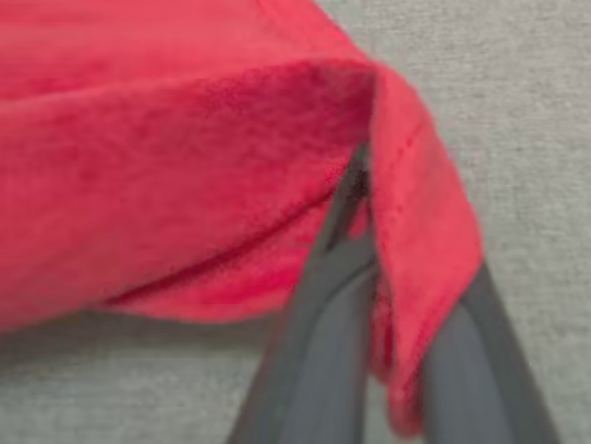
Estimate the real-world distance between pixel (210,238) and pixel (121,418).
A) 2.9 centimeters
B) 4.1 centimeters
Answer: B)
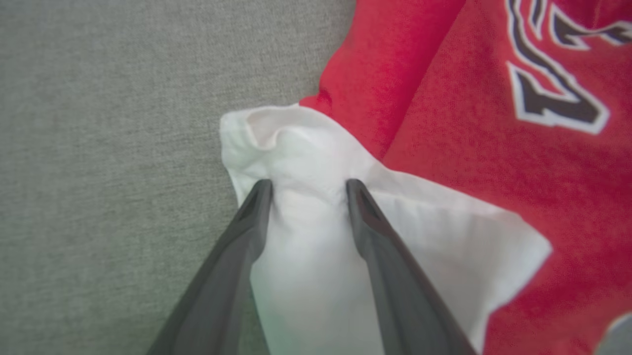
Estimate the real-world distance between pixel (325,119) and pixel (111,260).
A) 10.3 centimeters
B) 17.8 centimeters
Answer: A)
